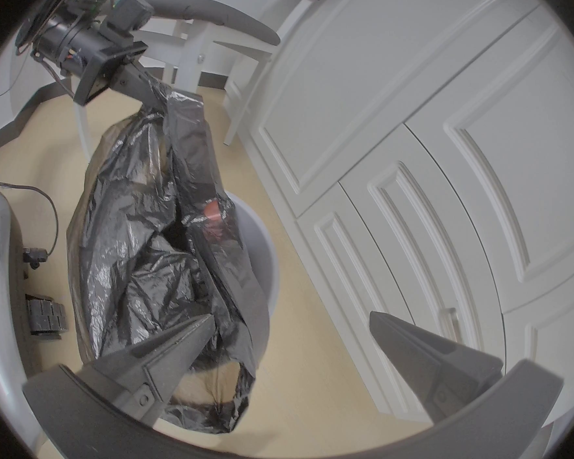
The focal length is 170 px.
**Question:** Depth ordering question: the spot at 351,130 in front of the spot at 248,126 relative to the camera? Reply YES or NO.
**Answer:** YES.

**Question:** checking depth order, the spot at 308,277 or the spot at 285,298 nearer the camera?
**Answer:** spot at 285,298

**Question:** Of the spot at 278,118 and the spot at 422,252, which has the smaller depth?
**Answer:** spot at 422,252

**Question:** Please report the distance between the lens and the spot at 392,181. Answer in mm. Roughly is fine.
**Answer:** 281

**Question:** how far between the spot at 278,118 and the spot at 392,181
Answer in mm. Roughly is fine.
**Answer:** 385

**Question:** Distance of the spot at 285,298 relative to the spot at 248,126 in mm? Roughly is fine.
**Answer:** 629

